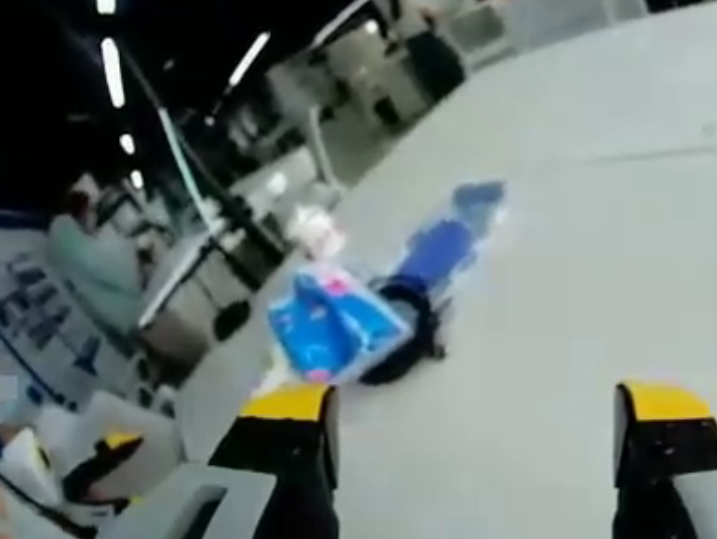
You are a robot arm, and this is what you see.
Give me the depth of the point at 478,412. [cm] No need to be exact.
26
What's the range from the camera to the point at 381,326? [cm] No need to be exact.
35
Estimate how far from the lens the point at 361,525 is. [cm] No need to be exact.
25
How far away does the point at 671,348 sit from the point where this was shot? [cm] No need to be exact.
18
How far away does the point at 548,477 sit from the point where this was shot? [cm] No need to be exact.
19
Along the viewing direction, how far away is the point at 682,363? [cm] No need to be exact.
17
